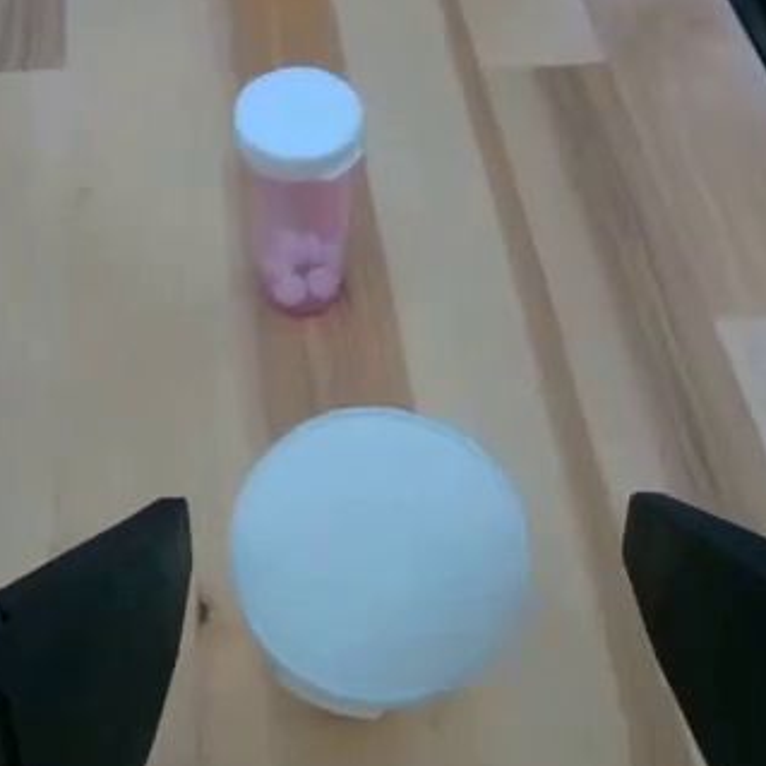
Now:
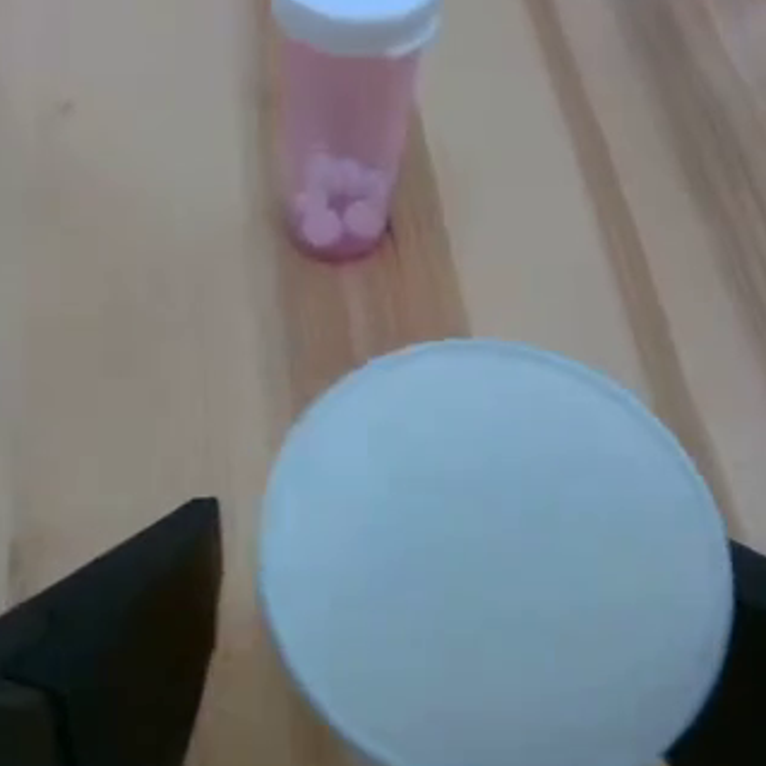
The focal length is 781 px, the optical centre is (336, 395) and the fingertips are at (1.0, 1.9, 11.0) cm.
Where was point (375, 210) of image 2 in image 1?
[331, 275]
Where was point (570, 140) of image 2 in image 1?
[494, 205]
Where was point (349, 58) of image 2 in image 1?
[295, 183]
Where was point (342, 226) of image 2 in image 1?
[305, 289]
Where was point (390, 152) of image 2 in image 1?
[337, 236]
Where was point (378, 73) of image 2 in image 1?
[318, 191]
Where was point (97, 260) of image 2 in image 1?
[111, 320]
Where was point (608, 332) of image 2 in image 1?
[518, 364]
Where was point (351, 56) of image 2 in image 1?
[296, 181]
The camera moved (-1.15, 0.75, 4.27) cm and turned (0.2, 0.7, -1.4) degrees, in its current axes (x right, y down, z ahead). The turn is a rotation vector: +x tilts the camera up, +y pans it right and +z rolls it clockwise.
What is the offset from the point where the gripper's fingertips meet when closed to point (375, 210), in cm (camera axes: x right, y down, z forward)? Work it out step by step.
Match in image 1: (331, 275)
Lens distortion: small
With the camera's turn undone = (331, 275) rotated by (-0.2, -0.7, 1.4) degrees = (324, 278)
Parallax in y = 278 − 210 = 68 px
Pixels from centre = 278 − 395 = -117 px
Depth = (focal length × move down − pixels from centre × move ahead) / parallax = (781 × 0.75 − (-117) × 4.27) / 68 = (585.75 − (-499.59)) / 68 = 1085.34 / 68 = 16.0 cm
Right of the camera = (x − centre x) × depth / focal length = (375 − 336) × 16.0 / 781 = 0.8 cm
Down from the camera = (y − centre y) × depth / focal length = (210 − 395) × 16.0 / 781 = -3.8 cm
From the fingertips = (right, down, depth) − fingertips = (0.8, -3.8, 16.0) − (1.0, 1.9, 11.0) = (-0.2, -5.7, 5.0) cm
Would the fingertips close on that exact spot? no
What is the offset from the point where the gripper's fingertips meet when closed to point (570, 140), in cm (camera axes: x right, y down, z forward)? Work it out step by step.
Match in image 1: (494, 205)
Lens distortion: small
With the camera's turn undone = (494, 205) rotated by (-0.2, -0.7, 1.4) degrees = (489, 212)
Parallax in x = 489 − 570 = -81 px
Pixels from centre = 489 − 336 = 153 px
Depth = (focal length × move right − pixels from centre × move ahead) / parallax = (781 × (-1.15) − 153 × 4.27) / (-81) = (-898.15 − 653.31) / (-81) = -1551.46 / (-81) = 19.2 cm
Right of the camera = (x − centre x) × depth / focal length = (570 − 336) × 19.2 / 781 = 5.8 cm
Down from the camera = (y − centre y) × depth / focal length = (140 − 395) × 19.2 / 781 = -6.3 cm
From the fingertips = (right, down, depth) − fingertips = (5.8, -6.3, 19.2) − (1.0, 1.9, 11.0) = (4.8, -8.2, 8.2) cm
Would the fingertips close on that exact spot? no
